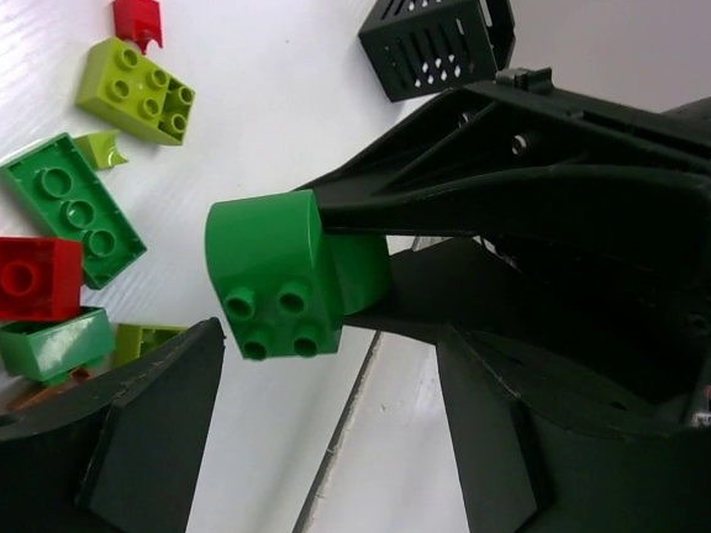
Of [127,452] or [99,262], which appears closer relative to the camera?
[127,452]

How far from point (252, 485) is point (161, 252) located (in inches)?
6.45

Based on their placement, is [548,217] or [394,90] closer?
[548,217]

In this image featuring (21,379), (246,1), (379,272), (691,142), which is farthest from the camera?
(246,1)

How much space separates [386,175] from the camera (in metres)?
0.159

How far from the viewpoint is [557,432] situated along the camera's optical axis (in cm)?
6.5

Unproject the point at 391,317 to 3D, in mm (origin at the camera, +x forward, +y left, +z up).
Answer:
(163, -12, -17)

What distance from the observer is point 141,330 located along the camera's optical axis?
0.225m

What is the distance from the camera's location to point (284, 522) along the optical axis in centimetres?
33.7

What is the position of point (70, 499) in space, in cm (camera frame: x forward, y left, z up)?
(6.9, 4.2, -3.4)

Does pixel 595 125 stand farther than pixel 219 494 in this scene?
No

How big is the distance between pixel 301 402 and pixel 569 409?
0.296 metres

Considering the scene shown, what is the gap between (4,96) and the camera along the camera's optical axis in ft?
0.646

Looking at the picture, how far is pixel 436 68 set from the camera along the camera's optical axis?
42.2 cm

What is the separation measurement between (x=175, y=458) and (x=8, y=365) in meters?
0.130

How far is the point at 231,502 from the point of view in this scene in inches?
11.65

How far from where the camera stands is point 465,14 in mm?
375

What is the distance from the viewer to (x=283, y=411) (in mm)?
337

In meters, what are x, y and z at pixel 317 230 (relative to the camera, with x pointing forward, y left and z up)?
(0.140, 0.011, 0.010)

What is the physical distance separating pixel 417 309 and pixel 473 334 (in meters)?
0.038

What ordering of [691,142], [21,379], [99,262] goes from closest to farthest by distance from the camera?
[691,142] → [21,379] → [99,262]

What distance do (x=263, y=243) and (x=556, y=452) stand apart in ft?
0.298

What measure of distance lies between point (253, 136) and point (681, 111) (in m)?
0.239
